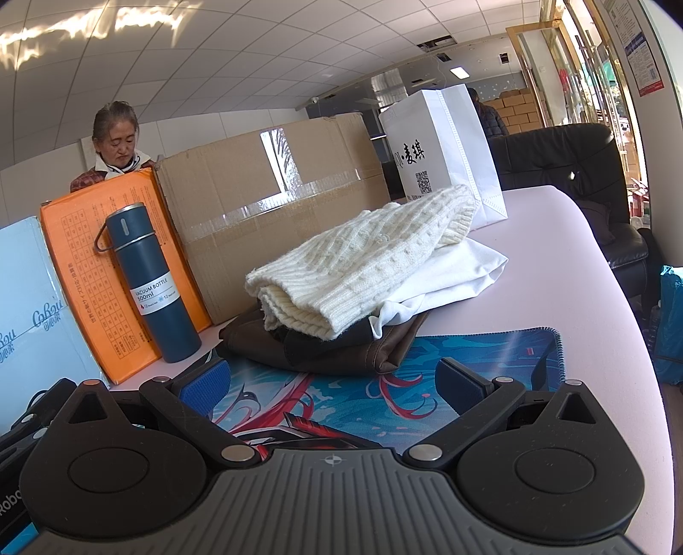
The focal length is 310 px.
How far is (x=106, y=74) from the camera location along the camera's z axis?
6.302 feet

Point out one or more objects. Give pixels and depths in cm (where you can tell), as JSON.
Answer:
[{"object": "blue printed mat", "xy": [472, 363]}, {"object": "white paper bag", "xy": [444, 150], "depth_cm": 49.0}, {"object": "cream knit sweater", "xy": [362, 264], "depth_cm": 25.5}, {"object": "dark brown garment", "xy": [325, 350], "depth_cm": 25.5}, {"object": "white garment", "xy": [460, 273], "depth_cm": 29.9}]

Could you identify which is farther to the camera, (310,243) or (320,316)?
(310,243)

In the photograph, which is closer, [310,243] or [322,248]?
[322,248]

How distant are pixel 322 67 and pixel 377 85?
1413 mm

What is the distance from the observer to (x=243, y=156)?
19.12 inches

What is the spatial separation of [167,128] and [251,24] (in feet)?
7.242

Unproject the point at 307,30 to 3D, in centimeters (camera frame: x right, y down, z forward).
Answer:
(-25.5, -280.7, 270.3)

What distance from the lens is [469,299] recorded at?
0.305m

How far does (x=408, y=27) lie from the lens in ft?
9.810

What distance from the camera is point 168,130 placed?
148.58 inches

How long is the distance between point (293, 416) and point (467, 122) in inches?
21.29

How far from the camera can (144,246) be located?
371 millimetres

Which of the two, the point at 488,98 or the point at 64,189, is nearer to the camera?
the point at 64,189

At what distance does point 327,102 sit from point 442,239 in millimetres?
6082

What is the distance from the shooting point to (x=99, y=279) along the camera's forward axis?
376 mm

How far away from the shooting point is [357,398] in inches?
8.96

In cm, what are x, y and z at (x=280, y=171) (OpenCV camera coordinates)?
(-8.6, -19.3, 52.0)
